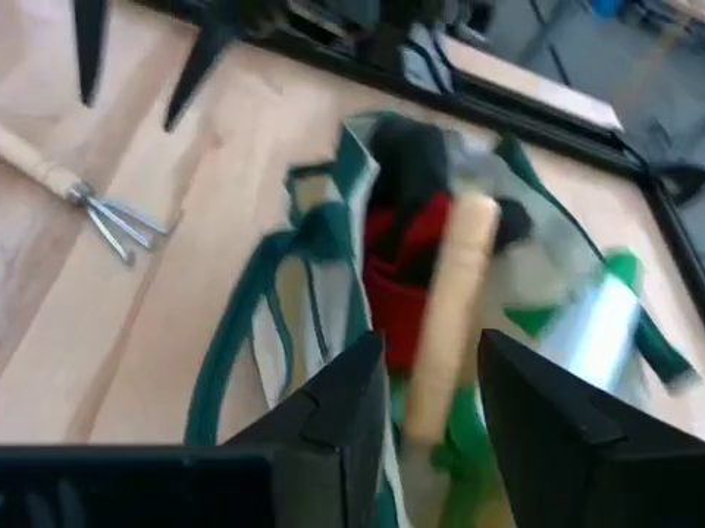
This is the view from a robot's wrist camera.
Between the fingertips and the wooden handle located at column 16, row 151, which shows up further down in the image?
The fingertips.

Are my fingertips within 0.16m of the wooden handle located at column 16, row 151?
No.

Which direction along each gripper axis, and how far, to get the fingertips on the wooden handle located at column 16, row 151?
0.230m left, 0.022m up, 0.192m forward.

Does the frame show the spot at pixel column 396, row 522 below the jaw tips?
Yes.

